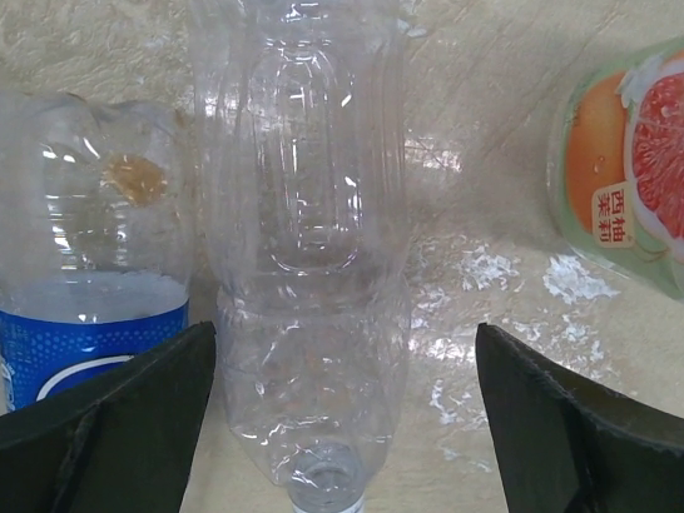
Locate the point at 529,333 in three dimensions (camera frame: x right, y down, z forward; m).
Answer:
(0.081, 0.033, 0.206)

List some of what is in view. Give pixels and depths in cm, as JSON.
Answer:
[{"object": "cola bottle", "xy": [75, 273], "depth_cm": 15.3}, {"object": "grapefruit-label bottle", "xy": [677, 185], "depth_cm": 10.9}]

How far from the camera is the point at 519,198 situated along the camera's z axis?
7.61 inches

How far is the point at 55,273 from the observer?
0.496ft

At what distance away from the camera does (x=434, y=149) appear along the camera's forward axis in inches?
7.49

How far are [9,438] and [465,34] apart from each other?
0.595 feet

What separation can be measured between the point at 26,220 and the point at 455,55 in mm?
155

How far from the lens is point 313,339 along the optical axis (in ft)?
0.531

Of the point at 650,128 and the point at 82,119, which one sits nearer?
the point at 650,128

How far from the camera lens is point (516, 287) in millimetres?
201

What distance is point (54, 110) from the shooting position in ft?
0.458

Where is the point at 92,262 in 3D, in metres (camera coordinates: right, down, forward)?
(-0.077, 0.002, 0.156)

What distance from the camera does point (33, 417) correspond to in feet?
0.272

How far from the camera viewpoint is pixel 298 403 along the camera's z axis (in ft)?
0.566

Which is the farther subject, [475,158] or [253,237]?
[475,158]

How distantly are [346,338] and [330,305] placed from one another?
1.5 cm

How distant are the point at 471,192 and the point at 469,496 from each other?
141 millimetres

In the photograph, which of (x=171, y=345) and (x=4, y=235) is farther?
(x=4, y=235)
